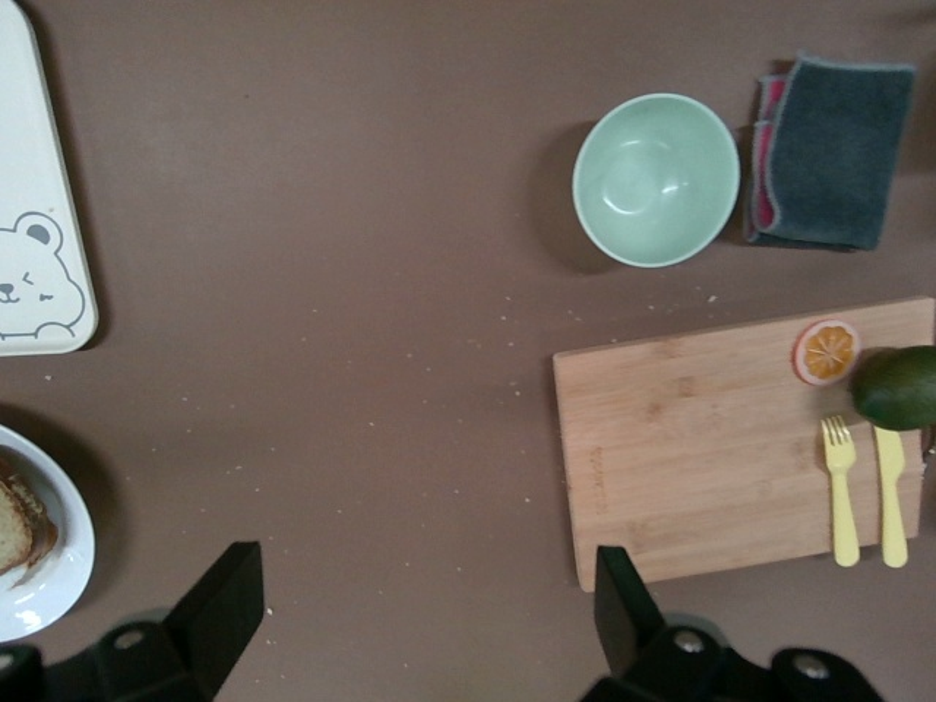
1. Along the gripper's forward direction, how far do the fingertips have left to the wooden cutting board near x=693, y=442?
33.0 centimetres.
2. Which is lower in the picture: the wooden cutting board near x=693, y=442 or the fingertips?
The fingertips.
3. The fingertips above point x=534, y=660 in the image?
Yes.
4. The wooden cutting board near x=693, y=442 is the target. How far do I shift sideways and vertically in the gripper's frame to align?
Right by 21.1 centimetres, down by 5.8 centimetres.
